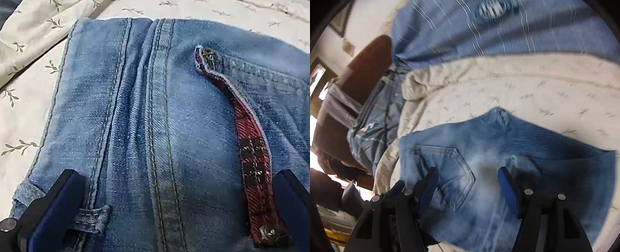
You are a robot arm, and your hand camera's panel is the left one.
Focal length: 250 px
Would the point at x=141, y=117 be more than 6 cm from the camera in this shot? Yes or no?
yes

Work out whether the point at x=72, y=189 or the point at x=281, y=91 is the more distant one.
From the camera's viewpoint, the farther of the point at x=72, y=189 and the point at x=281, y=91 is the point at x=281, y=91.

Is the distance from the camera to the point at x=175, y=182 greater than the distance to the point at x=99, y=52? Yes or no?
no

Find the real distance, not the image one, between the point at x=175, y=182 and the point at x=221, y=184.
A straight line from the point at x=175, y=182 to the point at x=221, y=184 would be 2.0 cm long.

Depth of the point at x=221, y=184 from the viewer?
Along the camera's viewing axis, the point at x=221, y=184 is 10.6 cm out.

